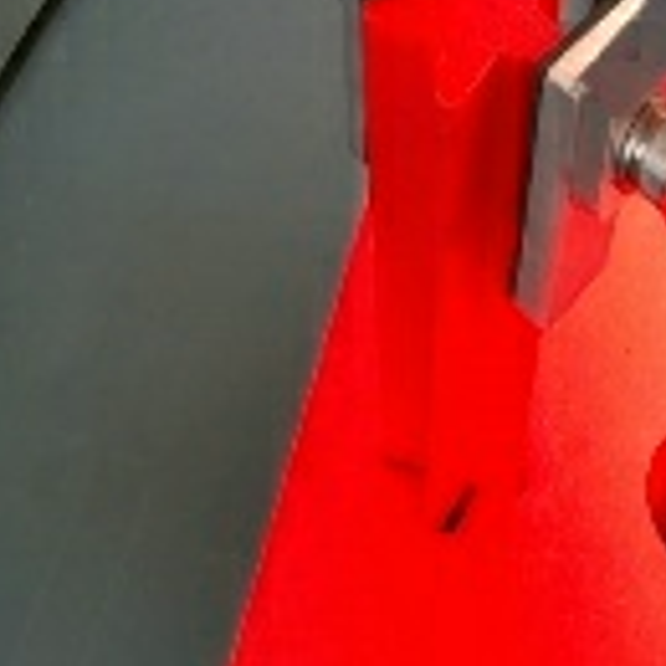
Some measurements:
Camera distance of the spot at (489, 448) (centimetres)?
17.7 centimetres or so.
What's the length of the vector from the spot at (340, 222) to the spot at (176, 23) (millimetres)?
Best guess: 130 millimetres.
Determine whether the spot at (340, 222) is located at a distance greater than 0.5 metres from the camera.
no
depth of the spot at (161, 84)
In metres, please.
It's roughly 0.366 metres from the lens.
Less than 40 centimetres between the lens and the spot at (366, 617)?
yes
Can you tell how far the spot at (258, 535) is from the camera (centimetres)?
It's about 25.5 centimetres away.
